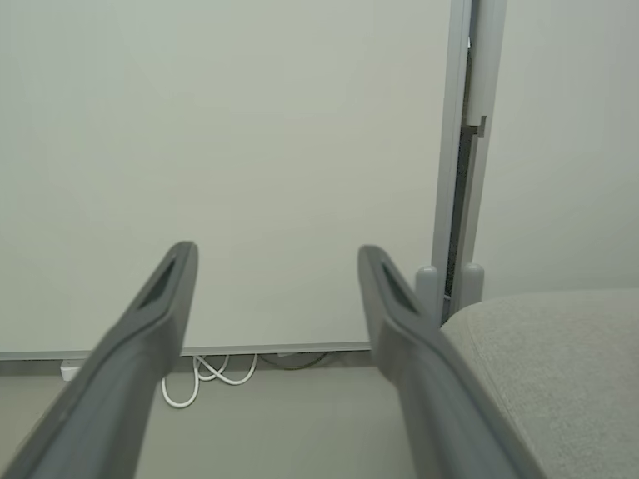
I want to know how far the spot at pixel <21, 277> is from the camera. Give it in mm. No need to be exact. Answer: 727 millimetres
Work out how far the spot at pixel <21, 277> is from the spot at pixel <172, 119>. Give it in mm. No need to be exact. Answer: 442 millimetres
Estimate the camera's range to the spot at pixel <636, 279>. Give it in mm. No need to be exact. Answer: 786 millimetres
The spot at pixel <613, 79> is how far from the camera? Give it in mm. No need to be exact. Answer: 638 millimetres
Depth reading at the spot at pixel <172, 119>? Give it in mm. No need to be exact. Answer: 630 millimetres
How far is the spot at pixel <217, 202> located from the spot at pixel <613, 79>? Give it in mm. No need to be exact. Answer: 646 millimetres
